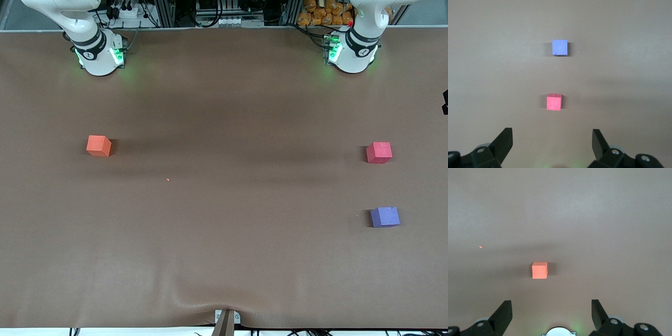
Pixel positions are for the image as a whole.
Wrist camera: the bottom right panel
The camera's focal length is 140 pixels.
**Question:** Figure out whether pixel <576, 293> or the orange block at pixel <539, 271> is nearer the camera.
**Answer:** The orange block at pixel <539, 271>

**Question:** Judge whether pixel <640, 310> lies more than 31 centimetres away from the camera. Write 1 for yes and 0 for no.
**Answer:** 1

